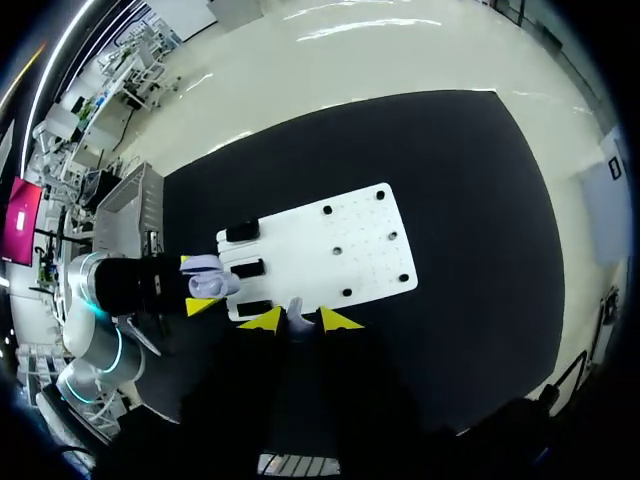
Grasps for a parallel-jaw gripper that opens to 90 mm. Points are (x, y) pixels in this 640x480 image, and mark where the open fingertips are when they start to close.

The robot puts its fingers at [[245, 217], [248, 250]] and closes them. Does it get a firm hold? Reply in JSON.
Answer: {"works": true}

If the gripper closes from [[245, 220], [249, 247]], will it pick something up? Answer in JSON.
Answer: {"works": true}

